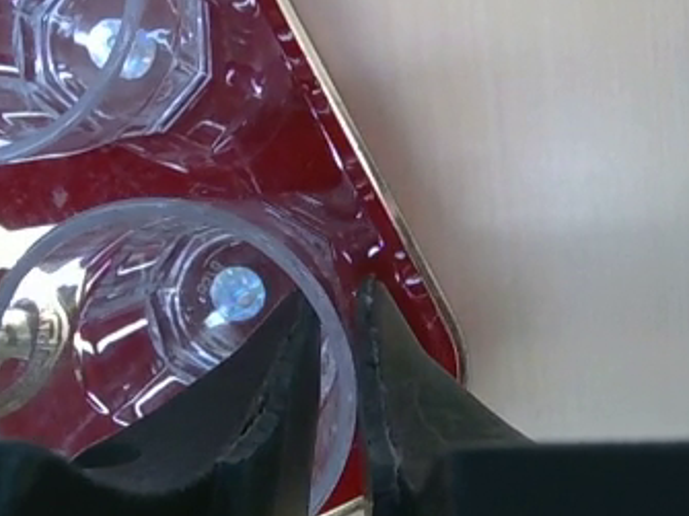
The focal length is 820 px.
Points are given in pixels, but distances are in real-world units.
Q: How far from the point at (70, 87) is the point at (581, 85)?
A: 120 millimetres.
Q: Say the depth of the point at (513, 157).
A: 193 millimetres.
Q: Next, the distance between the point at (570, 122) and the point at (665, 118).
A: 22 millimetres.
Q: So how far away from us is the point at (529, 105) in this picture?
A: 191 millimetres.
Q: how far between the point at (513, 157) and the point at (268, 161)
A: 59 millimetres.
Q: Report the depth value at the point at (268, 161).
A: 199 millimetres.
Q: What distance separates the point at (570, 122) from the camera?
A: 191 millimetres.
